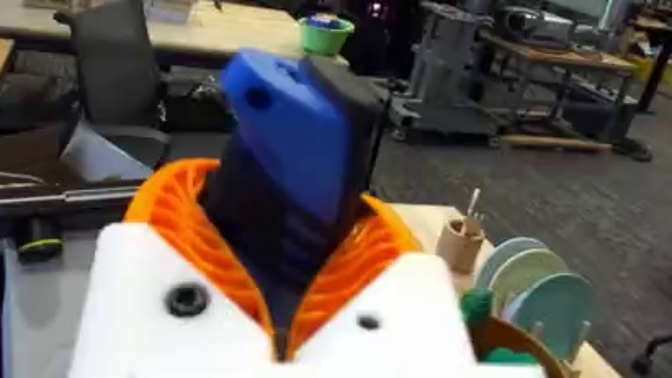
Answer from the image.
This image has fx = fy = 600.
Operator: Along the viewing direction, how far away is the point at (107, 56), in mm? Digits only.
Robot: 1616
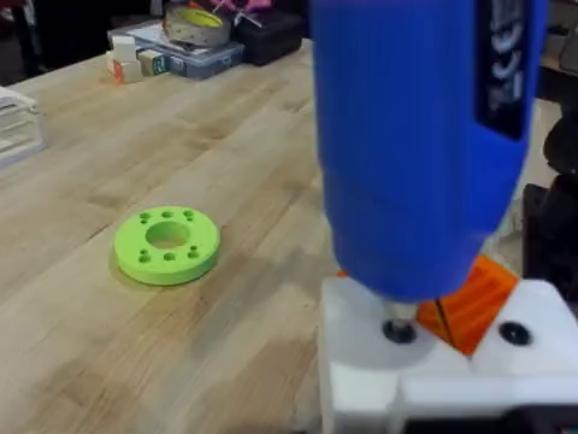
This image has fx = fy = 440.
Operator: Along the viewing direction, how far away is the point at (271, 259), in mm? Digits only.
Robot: 403
